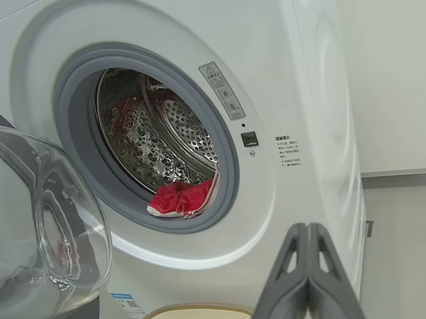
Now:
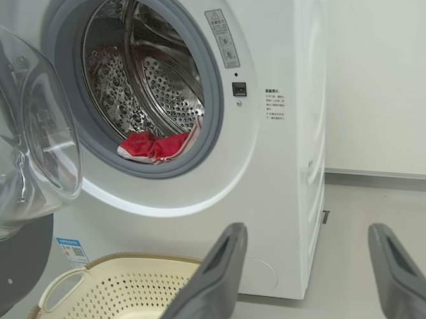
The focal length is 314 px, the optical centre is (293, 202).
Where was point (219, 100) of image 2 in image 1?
[231, 152]
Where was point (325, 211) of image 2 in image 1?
[369, 221]
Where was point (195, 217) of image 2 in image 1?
[231, 265]
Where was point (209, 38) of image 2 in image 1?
[208, 93]
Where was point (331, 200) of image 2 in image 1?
[374, 208]
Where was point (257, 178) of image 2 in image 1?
[285, 224]
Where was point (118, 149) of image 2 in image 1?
[147, 208]
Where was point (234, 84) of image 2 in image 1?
[243, 135]
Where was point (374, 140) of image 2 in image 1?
[412, 136]
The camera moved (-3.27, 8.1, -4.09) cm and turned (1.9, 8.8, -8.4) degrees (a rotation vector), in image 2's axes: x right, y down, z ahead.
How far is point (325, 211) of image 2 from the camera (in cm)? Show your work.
In image 1: (369, 221)
Lens distortion: small
Without the rotation = (369, 221) rotated by (-1.9, -8.8, 8.4) degrees = (315, 238)
Disparity in y = 238 - 211 = 27 px
Pixels from centre = 238 - 202 = 36 px
Depth = (focal length * move down - pixels from centre * move ahead) / disparity = (314 * 8.1 - 36 * (-4.09)) / 27 = (2543.4 - (-147.24)) / 27 = 2690.64 / 27 = 99.7 cm
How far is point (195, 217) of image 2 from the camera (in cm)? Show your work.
In image 1: (231, 265)
Lens distortion: small
Without the rotation = (231, 265) rotated by (-1.9, -8.8, 8.4) degrees = (168, 265)
Disparity in y = 265 - 217 = 48 px
Pixels from centre = 265 - 202 = 63 px
Depth = (focal length * move down - pixels from centre * move ahead) / disparity = (314 * 8.1 - 63 * (-4.09)) / 48 = (2543.4 - (-257.67)) / 48 = 2801.07 / 48 = 58.4 cm
